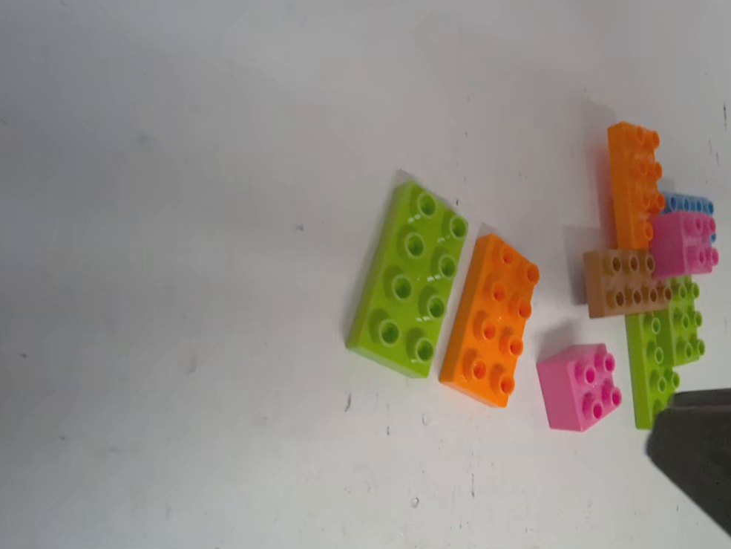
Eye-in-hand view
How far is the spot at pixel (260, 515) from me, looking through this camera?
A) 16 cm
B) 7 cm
A)
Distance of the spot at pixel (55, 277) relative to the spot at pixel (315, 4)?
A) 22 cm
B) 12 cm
B)
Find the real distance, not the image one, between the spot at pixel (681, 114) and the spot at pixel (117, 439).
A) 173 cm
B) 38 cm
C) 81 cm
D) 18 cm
B)
